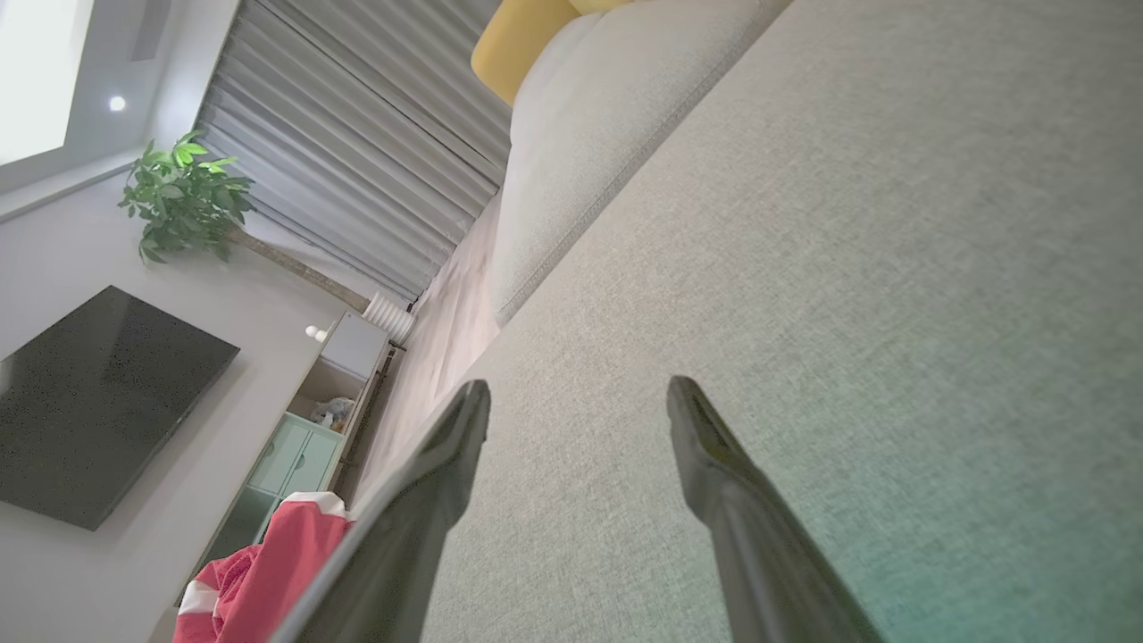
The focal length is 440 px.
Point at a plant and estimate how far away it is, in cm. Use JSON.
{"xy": [182, 191], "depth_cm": 265.3}
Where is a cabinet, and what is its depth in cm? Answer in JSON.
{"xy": [304, 446], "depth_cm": 221.0}
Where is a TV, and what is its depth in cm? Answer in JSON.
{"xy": [98, 402], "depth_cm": 192.9}
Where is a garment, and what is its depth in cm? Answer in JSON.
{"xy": [260, 571], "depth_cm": 38.5}
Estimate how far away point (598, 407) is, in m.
0.228
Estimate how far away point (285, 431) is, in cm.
218.9
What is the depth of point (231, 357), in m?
2.524
